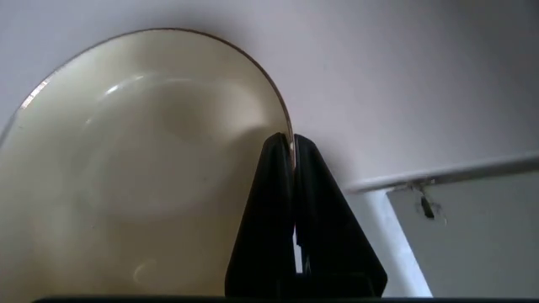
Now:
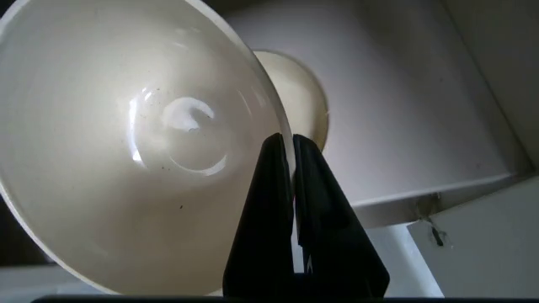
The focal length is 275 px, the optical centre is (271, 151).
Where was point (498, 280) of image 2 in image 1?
[513, 269]
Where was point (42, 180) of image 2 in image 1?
out of view
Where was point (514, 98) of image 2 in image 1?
out of view
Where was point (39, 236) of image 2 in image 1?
out of view
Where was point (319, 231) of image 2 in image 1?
on the gripper
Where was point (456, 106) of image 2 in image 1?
[507, 38]
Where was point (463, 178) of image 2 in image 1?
[513, 146]
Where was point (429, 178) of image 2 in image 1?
[463, 146]
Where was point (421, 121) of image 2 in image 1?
[453, 60]
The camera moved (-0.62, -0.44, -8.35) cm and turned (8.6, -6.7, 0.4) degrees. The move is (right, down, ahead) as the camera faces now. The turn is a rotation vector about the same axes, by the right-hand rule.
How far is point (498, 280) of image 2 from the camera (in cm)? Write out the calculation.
Match in image 1: (513, 269)
Lens distortion: small
With the camera's turn undone = (513, 269) rotated by (-8.6, 6.7, -0.4) degrees = (605, 339)
Disparity in x = 605 - 498 = 107 px
Pixels from centre = 605 - 271 = 334 px
Depth = (focal length · move right - pixels from centre · move ahead) / disparity = (275 · (-0.62) - 334 · (-8.35)) / 107 = (-170.5 - (-2788.9)) / 107 = 2618.4 / 107 = 24.5 cm
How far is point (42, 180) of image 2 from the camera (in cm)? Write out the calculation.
Match in image 1: out of view, so can't triangulate
Depth by eye ≈ 15.2 cm
